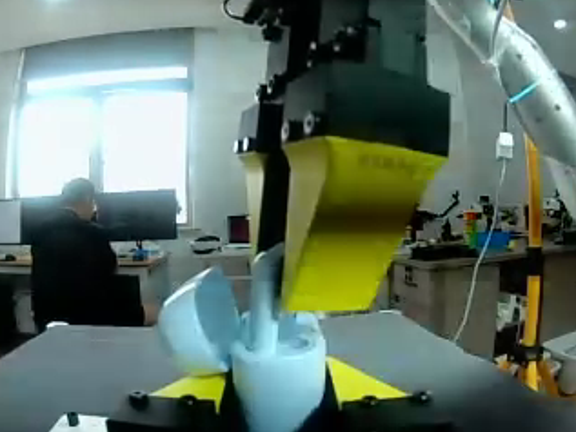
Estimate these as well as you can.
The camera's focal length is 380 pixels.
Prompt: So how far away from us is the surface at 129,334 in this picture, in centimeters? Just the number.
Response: 60.9

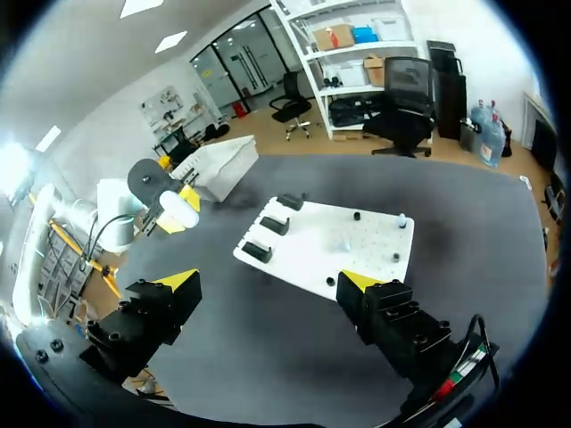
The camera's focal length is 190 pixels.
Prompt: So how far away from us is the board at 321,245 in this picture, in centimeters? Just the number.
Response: 29.4

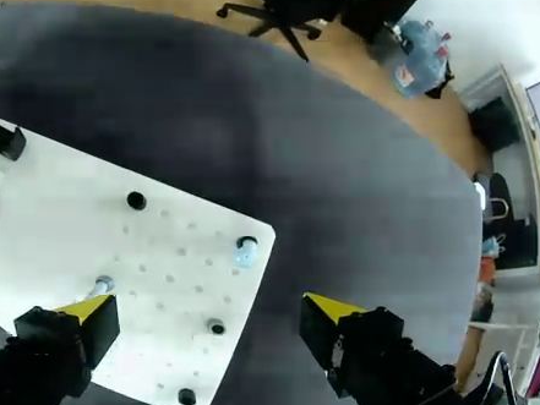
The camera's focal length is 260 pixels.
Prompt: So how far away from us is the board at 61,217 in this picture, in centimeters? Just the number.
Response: 13.8

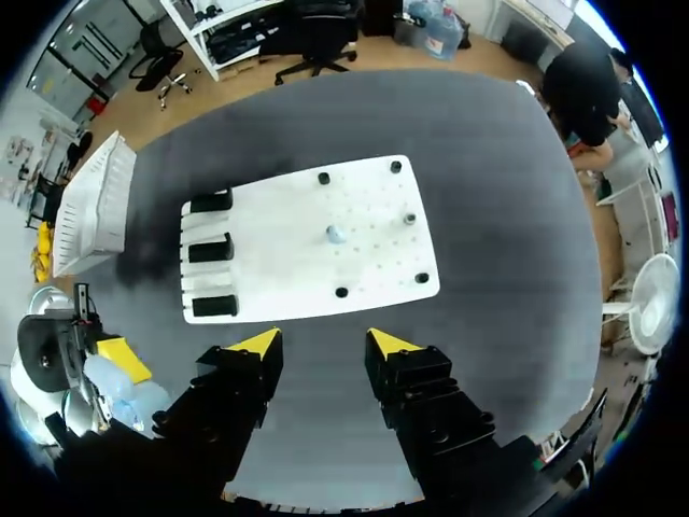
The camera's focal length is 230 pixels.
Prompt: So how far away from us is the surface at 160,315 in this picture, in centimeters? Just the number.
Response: 24.7

